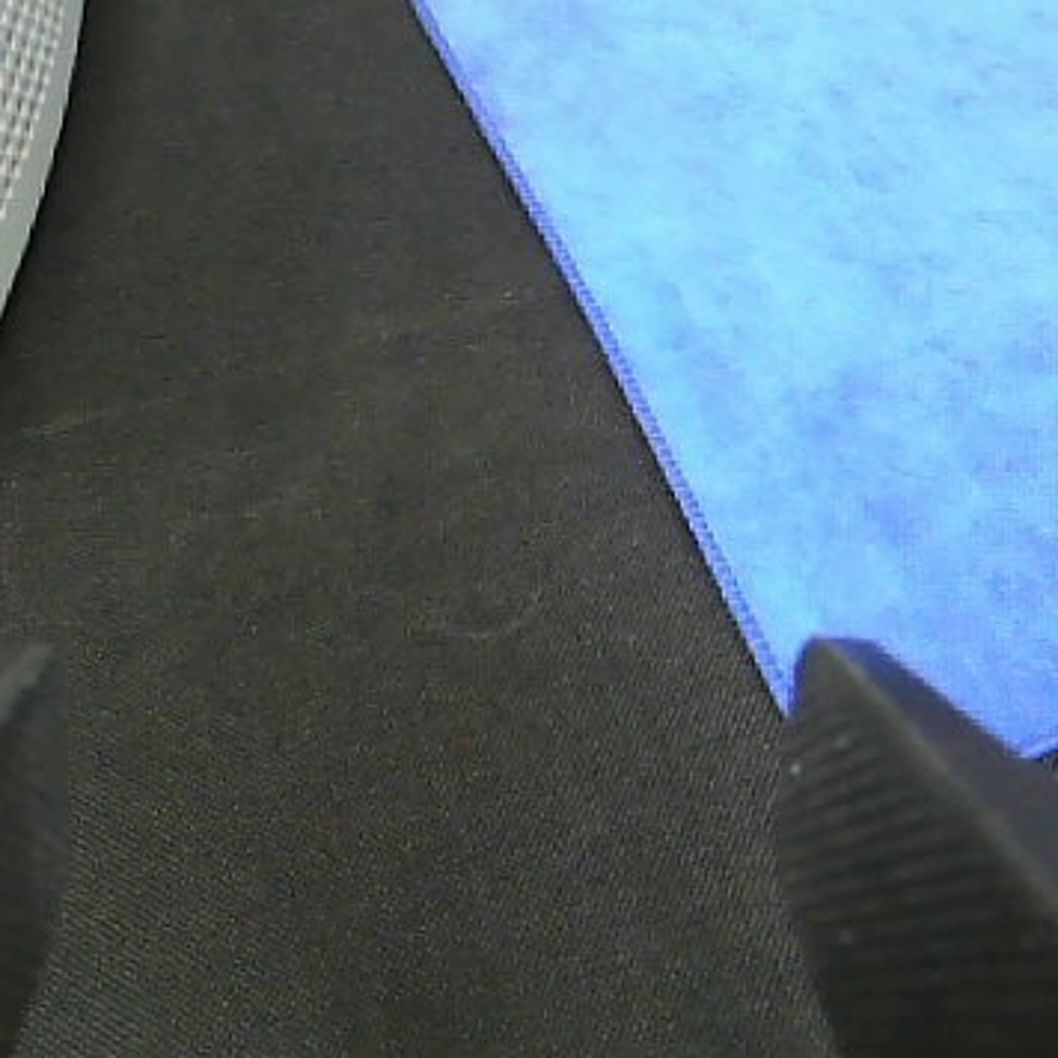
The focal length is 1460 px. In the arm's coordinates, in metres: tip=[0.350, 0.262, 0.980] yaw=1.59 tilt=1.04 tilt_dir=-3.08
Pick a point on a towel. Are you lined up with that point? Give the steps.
Towel: at (901, 191)
Going straight down, the gripper lands: below the picture
Gap right in the picture ~ 0.153 m
Gap up in the picture ~ 0.313 m
Picture right, in the arm's axes = (cos(yaw), sin(yaw)) = (cos(1.59), sin(1.59)) = (-0.019, 1.000)
Picture up, in the arm's axes = (-sin(yaw), cos(yaw)) = (-1.000, -0.019)
Move = gap right * picture right + gap up * picture up = 0.153 * (-0.019, 1.000) + 0.313 * (-1.000, -0.019) = (-0.316, 0.147) m
Goal = tip + move = (0.350, 0.262) + (-0.316, 0.147) = (0.034, 0.409) m
Length of the move = sqrt((-0.316)**2 + 0.147**2) = 0.349 m
Lined up (within 0.02 m)? 0.349 >= 0.02, so no
